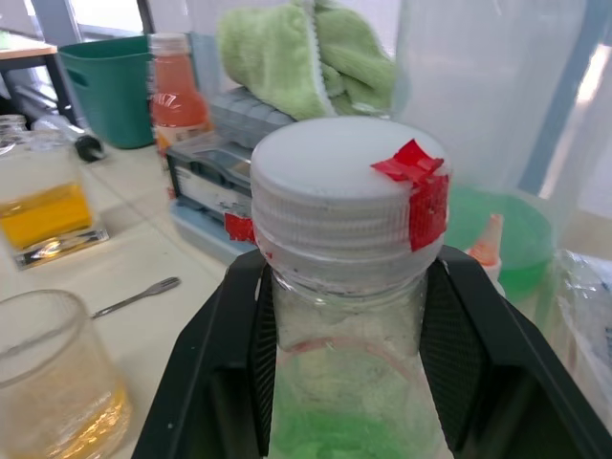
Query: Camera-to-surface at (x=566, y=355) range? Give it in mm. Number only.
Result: 245
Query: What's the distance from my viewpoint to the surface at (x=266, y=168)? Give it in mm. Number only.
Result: 65
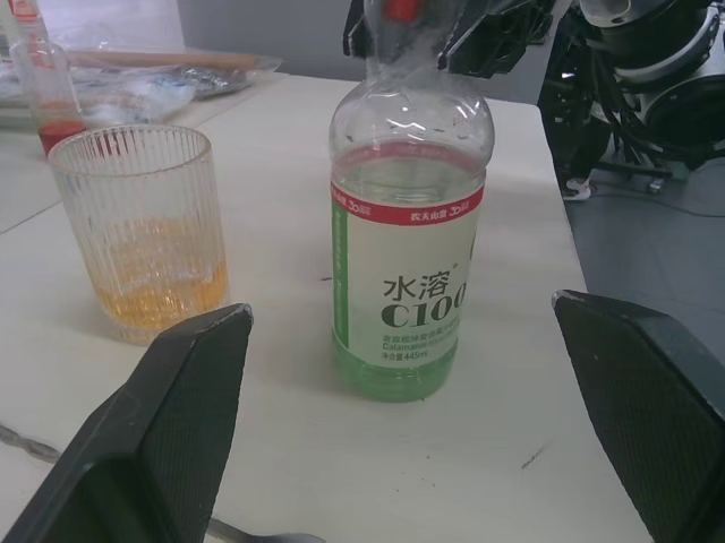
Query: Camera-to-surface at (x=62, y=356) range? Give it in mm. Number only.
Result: 220
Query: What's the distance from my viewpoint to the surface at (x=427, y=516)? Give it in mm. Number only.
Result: 164
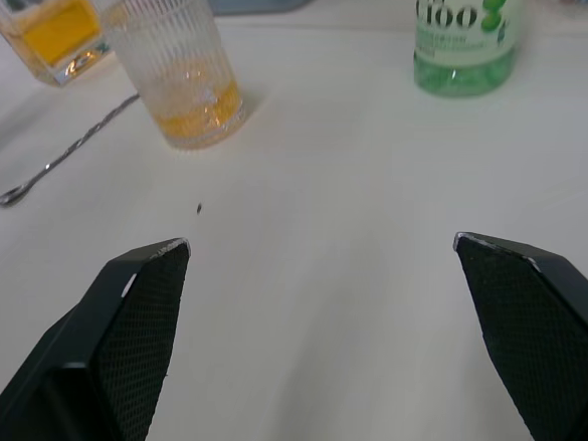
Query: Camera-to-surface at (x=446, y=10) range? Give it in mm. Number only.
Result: 224
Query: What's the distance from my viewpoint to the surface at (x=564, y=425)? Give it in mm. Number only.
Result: 66
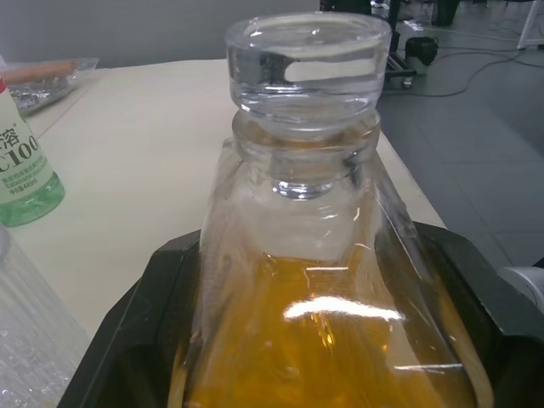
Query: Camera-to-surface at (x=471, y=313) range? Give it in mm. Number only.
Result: 61
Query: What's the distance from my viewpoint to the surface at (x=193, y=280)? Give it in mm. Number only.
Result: 70
